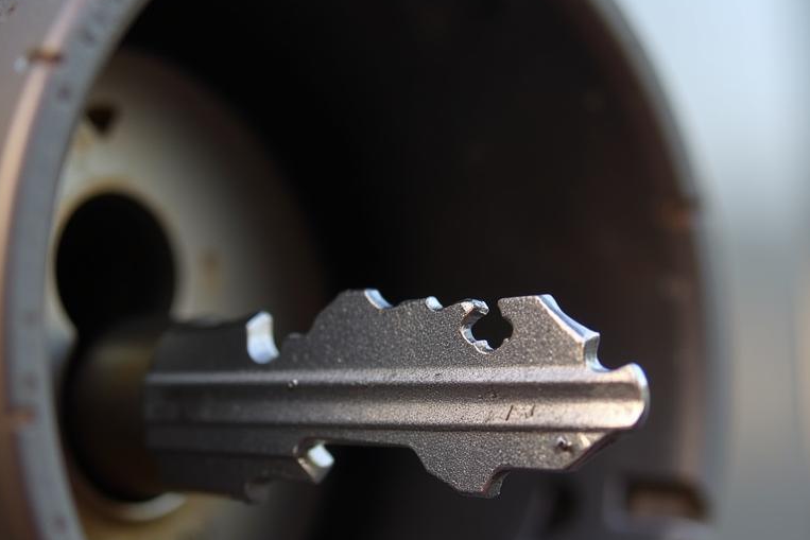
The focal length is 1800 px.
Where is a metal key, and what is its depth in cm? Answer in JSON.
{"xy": [382, 395], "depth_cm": 8.9}
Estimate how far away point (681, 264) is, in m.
0.110
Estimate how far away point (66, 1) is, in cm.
7.8
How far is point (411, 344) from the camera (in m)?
0.089
